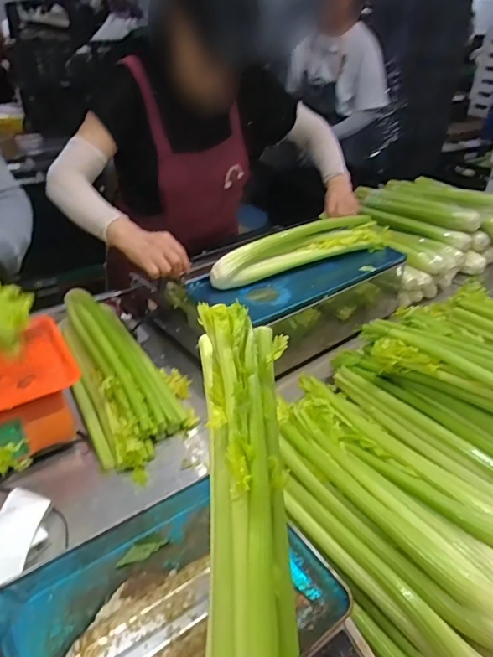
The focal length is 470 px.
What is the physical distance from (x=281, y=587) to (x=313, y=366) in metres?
0.663

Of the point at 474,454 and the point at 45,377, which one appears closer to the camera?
the point at 474,454

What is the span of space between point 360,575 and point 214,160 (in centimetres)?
91.9

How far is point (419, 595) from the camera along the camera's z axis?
508 millimetres

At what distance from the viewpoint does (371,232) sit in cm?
107.1

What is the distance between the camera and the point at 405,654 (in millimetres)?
498

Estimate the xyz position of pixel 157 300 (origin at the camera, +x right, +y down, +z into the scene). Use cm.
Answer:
(-19.8, -6.2, 104.6)

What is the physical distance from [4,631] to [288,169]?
220.2 cm

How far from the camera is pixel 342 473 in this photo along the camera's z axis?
0.637 metres

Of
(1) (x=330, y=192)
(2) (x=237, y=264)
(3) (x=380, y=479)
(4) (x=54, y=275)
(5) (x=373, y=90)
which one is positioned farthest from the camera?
(5) (x=373, y=90)

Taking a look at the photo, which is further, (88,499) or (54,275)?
(54,275)

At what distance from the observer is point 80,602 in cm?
50.2

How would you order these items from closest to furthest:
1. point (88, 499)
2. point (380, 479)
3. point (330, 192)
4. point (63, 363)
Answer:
point (380, 479) → point (88, 499) → point (63, 363) → point (330, 192)

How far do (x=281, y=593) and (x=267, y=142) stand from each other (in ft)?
3.552

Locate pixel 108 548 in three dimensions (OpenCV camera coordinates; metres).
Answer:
(-0.161, 0.257, 0.549)

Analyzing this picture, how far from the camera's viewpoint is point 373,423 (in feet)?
2.599

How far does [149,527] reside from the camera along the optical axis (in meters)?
0.575

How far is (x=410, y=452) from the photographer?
72.5 centimetres

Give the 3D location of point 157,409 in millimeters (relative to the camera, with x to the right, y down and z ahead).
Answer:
(-153, 138, 805)

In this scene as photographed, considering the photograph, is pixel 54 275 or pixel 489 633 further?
pixel 54 275

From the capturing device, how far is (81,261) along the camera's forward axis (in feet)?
5.568

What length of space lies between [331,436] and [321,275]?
39.7 centimetres

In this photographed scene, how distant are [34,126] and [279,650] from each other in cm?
271.5
